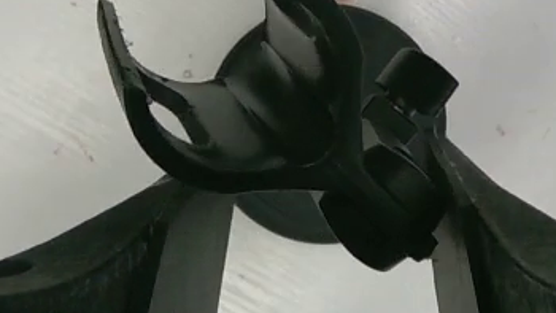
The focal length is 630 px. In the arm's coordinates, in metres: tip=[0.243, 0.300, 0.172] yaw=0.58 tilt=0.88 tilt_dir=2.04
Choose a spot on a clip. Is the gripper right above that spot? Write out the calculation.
Clip: at (239, 99)
Where the gripper would land: (328, 152)
Gap right in the picture ≈ -0.020 m
Gap up in the picture ≈ 0.013 m
Picture right, in the arm's axes = (cos(yaw), sin(yaw)) = (cos(0.58), sin(0.58)) = (0.836, 0.548)
Picture up, in the arm's axes = (-sin(yaw), cos(yaw)) = (-0.548, 0.836)
Move = gap right × picture right + gap up × picture up = -0.020 × (0.836, 0.548) + 0.013 × (-0.548, 0.836) = (-0.024, 0.000) m
Goal = tip + move = (0.243, 0.300) + (-0.024, 0.000) = (0.219, 0.300) m
Length of the move = √((-0.024)² + 0.000²) = 0.024 m
Lined up (within 0.02 m)? 0.024 ≥ 0.02, so no
